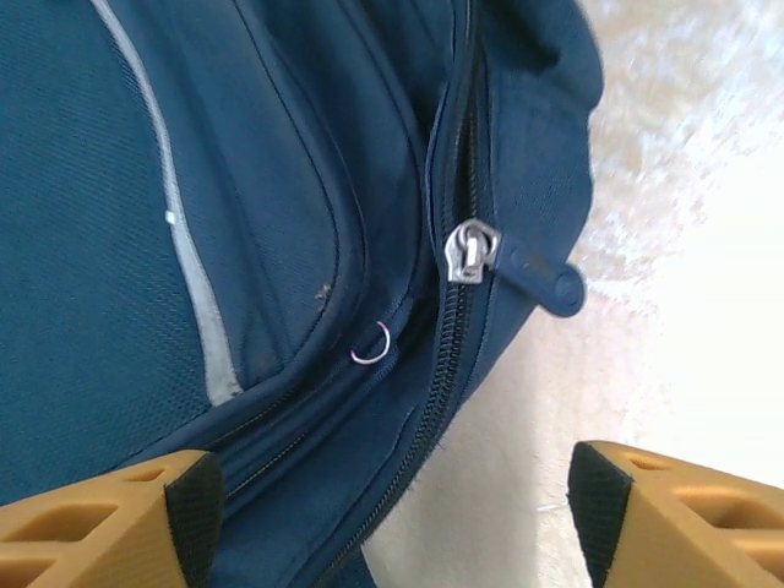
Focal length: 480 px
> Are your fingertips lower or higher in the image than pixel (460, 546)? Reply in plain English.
In the image, the fingertips appear higher than pixel (460, 546).
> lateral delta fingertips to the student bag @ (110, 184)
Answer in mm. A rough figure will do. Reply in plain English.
88 mm to the left or so.
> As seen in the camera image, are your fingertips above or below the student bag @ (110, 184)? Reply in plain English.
The fingertips appear below the student bag @ (110, 184) in the camera image.
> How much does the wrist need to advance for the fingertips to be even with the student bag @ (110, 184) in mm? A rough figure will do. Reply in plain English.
79 mm along the approach axis.
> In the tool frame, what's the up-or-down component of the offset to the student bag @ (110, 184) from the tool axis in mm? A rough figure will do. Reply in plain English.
37 mm up in the wrist view.
